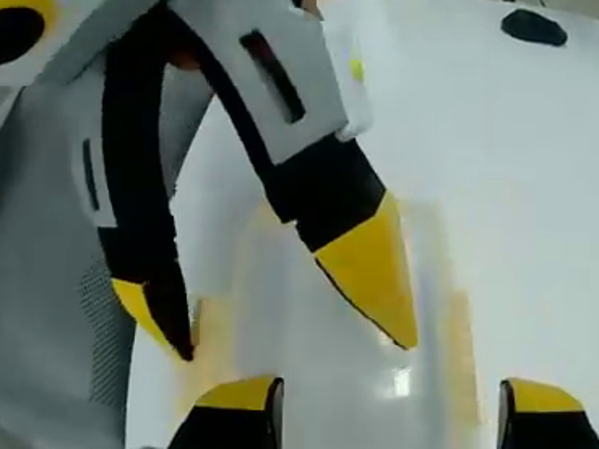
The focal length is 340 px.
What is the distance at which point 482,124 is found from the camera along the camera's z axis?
0.918ft

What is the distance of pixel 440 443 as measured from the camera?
16.2cm

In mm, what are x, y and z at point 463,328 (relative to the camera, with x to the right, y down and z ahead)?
(102, 69, 195)

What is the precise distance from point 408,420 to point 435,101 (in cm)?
28.8

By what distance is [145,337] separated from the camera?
0.799 ft

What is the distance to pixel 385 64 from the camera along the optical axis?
1.169 feet

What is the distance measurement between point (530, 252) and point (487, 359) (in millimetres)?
88

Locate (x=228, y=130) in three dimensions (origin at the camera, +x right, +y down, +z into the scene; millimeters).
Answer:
(-78, -96, 345)

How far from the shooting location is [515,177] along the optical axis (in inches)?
9.55

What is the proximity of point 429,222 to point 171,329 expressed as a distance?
0.190 m

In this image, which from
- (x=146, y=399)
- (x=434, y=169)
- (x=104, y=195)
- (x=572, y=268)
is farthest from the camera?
(x=434, y=169)

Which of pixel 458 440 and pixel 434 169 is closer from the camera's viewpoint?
pixel 458 440

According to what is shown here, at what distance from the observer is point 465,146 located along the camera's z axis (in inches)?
10.63

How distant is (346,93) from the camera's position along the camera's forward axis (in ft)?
0.263

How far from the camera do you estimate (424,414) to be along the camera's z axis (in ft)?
0.571

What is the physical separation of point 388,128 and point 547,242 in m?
0.173
